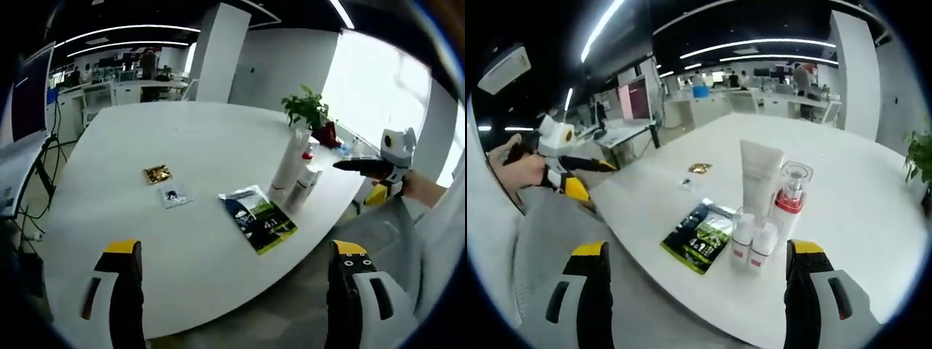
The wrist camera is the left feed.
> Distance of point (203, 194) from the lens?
34.1cm
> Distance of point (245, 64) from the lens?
299.7cm
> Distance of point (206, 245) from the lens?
24.4cm
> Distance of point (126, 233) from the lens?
20.9cm
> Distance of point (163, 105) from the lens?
86.3cm
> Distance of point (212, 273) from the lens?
20.3cm
